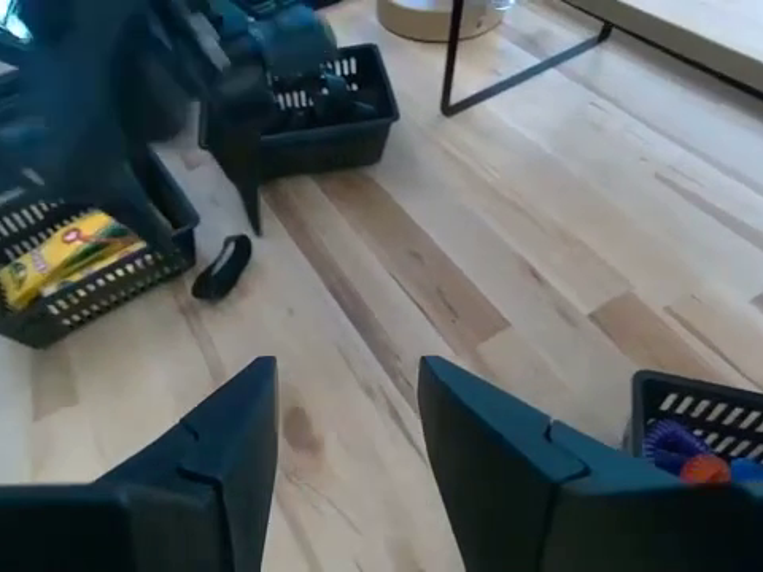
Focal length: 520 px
[request] Am I to the right of the black basket at (3, 231), meaning I should slide left? Answer in JSON.
[reply] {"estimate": true}
[request] From where this photo was taken, how far away is the black basket at (3, 231) (metres)? Answer in JSON.
[reply] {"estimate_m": 0.383}
